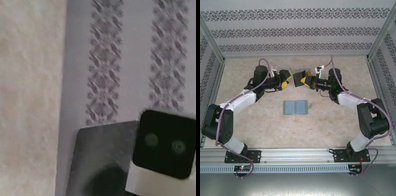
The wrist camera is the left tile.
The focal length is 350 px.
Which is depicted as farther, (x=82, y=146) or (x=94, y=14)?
(x=94, y=14)

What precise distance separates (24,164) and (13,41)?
194 millimetres

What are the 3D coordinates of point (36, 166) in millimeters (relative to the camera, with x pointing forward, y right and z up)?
(593, -108, -120)

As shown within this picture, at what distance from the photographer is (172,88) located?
2.404 ft

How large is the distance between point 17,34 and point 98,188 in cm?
41.8

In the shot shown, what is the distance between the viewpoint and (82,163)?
0.122m

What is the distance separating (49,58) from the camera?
64.7 centimetres

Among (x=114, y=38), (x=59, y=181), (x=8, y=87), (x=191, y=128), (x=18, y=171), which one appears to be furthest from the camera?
(x=114, y=38)

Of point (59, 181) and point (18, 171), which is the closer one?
point (18, 171)

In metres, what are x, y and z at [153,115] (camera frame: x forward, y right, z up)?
(0.237, 0.036, -0.012)

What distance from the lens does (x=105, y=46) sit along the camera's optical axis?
0.776 metres

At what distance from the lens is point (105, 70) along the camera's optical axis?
30.25 inches

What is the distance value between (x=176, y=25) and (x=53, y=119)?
1.042 ft

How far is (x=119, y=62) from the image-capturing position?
2.508 feet

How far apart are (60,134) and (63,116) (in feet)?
0.168

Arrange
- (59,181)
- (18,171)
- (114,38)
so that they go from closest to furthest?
1. (18,171)
2. (59,181)
3. (114,38)

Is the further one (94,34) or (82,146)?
(94,34)

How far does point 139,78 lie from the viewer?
0.751 m

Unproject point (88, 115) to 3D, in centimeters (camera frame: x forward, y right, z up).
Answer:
(76.2, -2.2, -3.9)

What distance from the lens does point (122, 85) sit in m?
0.756

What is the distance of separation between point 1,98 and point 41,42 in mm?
174

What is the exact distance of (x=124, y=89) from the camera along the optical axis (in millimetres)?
754

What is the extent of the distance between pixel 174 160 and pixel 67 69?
57.9 centimetres
